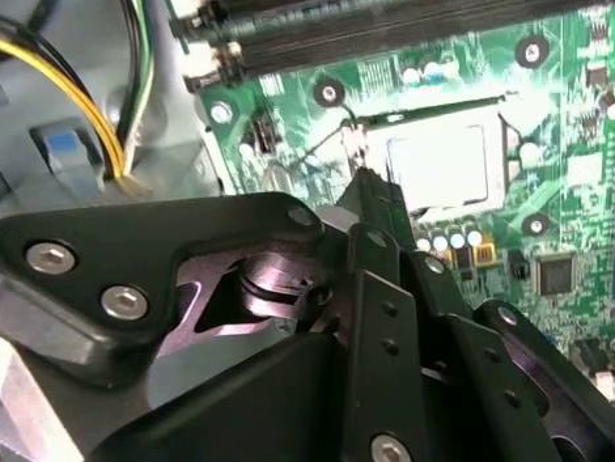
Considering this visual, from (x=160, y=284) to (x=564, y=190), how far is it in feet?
0.610

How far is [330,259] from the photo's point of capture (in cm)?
11.6

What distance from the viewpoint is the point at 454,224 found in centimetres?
22.3

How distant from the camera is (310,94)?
0.200 m

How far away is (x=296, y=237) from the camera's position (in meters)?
0.108

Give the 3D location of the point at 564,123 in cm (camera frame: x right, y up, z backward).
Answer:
(9.9, 4.2, -19.5)

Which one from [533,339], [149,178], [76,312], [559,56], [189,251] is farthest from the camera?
[149,178]

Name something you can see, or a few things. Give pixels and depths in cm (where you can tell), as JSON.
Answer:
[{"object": "thin wire lever", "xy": [322, 145]}, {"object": "cpu", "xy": [440, 166], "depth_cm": 20.3}]

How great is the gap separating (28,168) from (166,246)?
189 millimetres

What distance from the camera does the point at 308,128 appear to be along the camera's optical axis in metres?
0.207

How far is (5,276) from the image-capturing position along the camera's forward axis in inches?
2.68

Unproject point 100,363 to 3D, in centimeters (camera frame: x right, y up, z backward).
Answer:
(-2.7, -1.7, -6.9)

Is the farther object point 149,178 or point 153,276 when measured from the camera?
point 149,178

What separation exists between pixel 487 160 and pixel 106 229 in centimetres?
15.8

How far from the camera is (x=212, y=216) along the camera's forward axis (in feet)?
0.328

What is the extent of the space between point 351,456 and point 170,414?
2.3cm

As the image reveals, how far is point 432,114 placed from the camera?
0.195 meters

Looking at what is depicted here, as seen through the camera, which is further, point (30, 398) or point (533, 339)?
point (533, 339)
